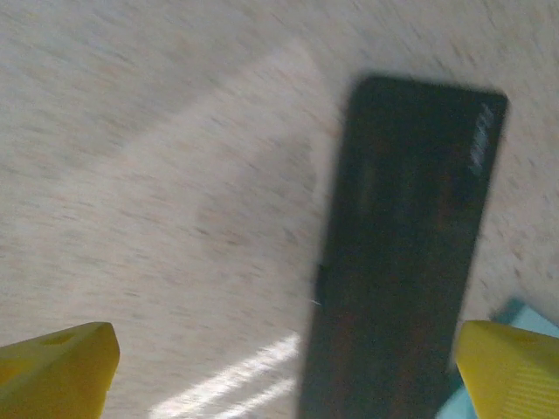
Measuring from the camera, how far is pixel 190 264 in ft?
0.603

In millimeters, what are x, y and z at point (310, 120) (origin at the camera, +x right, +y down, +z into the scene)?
(15, -46, 172)

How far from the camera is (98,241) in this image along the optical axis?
18.2 cm

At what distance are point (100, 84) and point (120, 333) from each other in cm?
13.4

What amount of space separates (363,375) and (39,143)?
206 mm

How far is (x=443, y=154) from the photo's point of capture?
16.3cm

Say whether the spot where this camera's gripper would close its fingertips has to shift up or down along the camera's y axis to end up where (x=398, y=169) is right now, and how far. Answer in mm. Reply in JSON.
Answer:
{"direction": "up", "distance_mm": 55}

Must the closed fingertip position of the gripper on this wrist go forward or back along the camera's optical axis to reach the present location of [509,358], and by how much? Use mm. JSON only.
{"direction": "back", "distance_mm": 20}

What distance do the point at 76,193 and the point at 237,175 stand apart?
0.086 metres

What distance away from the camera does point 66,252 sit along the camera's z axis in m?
0.184

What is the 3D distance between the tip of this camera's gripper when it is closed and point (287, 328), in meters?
0.100

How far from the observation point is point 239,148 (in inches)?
6.87

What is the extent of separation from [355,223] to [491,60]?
10.5 cm

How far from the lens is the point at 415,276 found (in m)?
0.171

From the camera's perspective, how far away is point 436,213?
0.167m

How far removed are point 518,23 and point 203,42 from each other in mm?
154

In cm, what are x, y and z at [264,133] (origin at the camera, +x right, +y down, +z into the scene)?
(-0.8, -4.0, 17.3)

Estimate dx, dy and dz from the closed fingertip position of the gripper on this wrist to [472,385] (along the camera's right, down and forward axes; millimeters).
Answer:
(48, 10, -6)

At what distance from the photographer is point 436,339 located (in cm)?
17.5

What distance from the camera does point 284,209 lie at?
0.587 feet

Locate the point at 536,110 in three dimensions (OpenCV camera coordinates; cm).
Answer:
(12.9, -5.2, 17.0)

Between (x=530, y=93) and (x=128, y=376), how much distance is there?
0.862 feet
